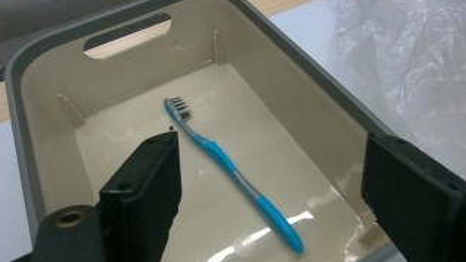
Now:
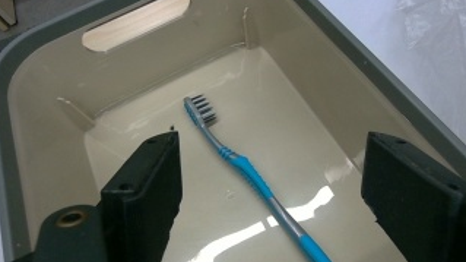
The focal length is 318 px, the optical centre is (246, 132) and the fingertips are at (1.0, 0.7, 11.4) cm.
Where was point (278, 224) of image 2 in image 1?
[240, 191]
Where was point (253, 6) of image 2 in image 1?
[221, 29]
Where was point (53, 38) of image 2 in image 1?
[60, 44]
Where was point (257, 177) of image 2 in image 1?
[224, 156]
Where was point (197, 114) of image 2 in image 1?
[175, 111]
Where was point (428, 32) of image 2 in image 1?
[354, 48]
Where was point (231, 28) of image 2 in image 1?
[204, 47]
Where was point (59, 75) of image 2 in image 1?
[61, 75]
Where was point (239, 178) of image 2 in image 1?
[208, 157]
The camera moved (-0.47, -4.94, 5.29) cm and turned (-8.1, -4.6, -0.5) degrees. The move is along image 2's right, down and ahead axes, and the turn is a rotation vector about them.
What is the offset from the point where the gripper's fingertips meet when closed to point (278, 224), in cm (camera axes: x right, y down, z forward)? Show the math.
In image 1: (240, 191)
Lens distortion: small
Without the rotation = (240, 191) rotated by (8.1, 4.6, 0.5) degrees = (265, 145)
Parallax in y = 145 − 224 = -79 px
Pixels from centre = 145 − 132 = 13 px
Depth = (focal length × move down − pixels from centre × move ahead) ÷ parallax = (318 × (-4.94) − 13 × 5.29) ÷ (-79) = (-1570.92 − 68.77) ÷ (-79) = -1639.69 ÷ (-79) = 20.8 cm
Right of the camera = (x − centre x) × depth ÷ focal length = (278 − 246) × 20.8 ÷ 318 = 2.1 cm
Down from the camera = (y − centre y) × depth ÷ focal length = (224 − 132) × 20.8 ÷ 318 = 6.0 cm
From the fingertips = (right, down, depth) − fingertips = (2.1, 6.0, 20.8) − (1.0, 0.7, 11.4) = (1.1, 5.3, 9.4) cm
Between the fingers? no
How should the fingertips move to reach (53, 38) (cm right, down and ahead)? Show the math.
In image 1: (60, 44)
Lens distortion: small
Without the rotation = (60, 44) rotated by (8.1, 4.6, 0.5) degrees = (86, -3)
Parallax in y = -3 − 38 = -41 px
Pixels from centre = -3 − 132 = -135 px
Depth = (focal length × move down − pixels from centre × move ahead) ÷ parallax = (318 × (-4.94) − (-135) × 5.29) ÷ (-41) = (-1570.92 − (-714.15)) ÷ (-41) = -856.77 ÷ (-41) = 20.9 cm
Right of the camera = (x − centre x) × depth ÷ focal length = (53 − 246) × 20.9 ÷ 318 = -12.7 cm
Down from the camera = (y − centre y) × depth ÷ focal length = (38 − 132) × 20.9 ÷ 318 = -6.2 cm
From the fingertips = (right, down, depth) − fingertips = (-12.7, -6.2, 20.9) − (1.0, 0.7, 11.4) = (-13.7, -6.9, 9.5) cm
Between the fingers? no
